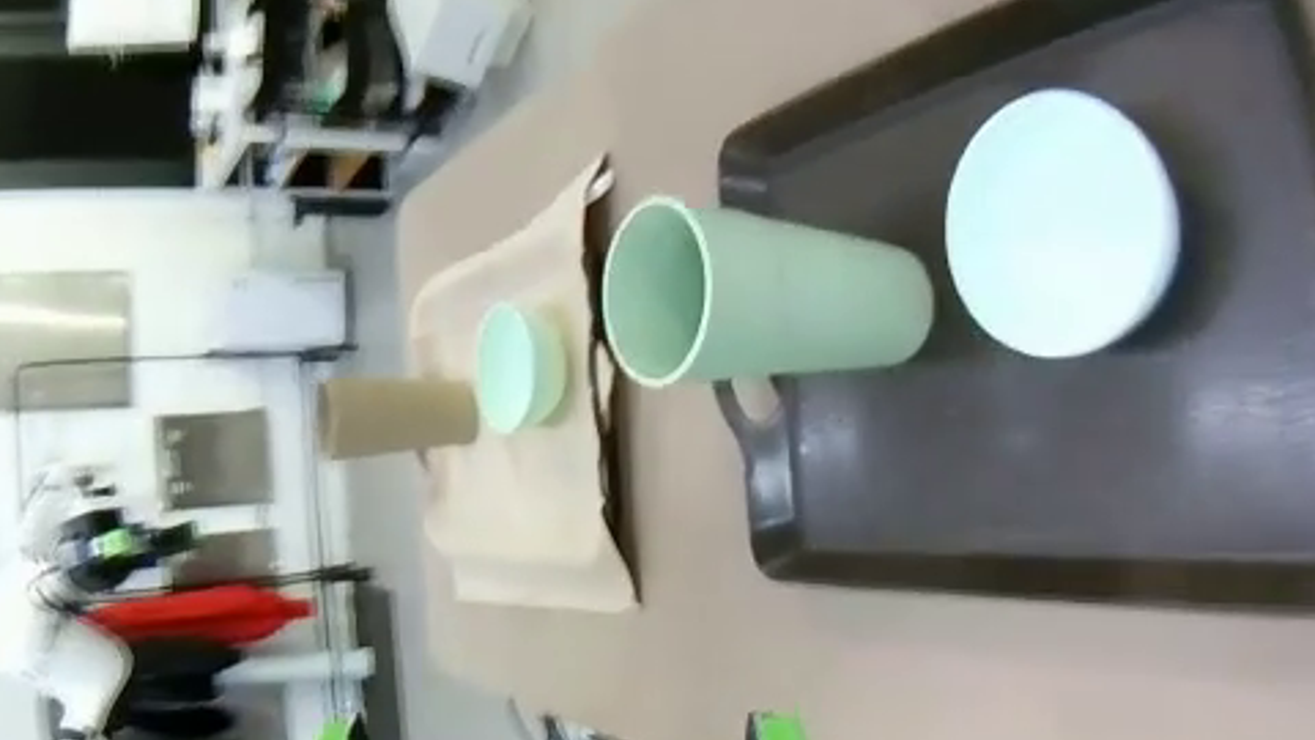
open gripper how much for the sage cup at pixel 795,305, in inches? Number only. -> 2.9
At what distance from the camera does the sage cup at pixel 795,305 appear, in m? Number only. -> 0.437
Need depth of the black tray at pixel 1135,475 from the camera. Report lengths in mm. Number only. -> 396
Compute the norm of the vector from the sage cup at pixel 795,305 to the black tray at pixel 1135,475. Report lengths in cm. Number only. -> 17.6
